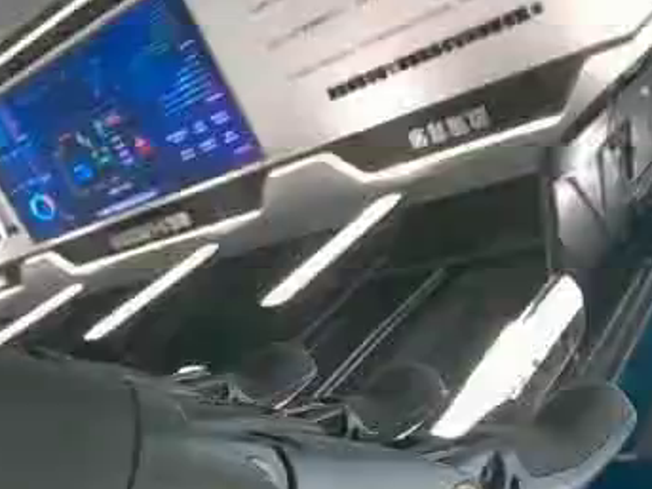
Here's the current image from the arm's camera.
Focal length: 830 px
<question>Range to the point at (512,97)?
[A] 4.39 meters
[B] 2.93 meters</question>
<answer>[A] 4.39 meters</answer>
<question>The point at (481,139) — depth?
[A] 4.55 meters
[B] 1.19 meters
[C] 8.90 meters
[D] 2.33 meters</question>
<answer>[A] 4.55 meters</answer>
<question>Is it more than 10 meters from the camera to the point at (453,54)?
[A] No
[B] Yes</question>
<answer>[A] No</answer>
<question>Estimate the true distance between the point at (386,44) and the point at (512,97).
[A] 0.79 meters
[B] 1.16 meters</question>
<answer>[A] 0.79 meters</answer>
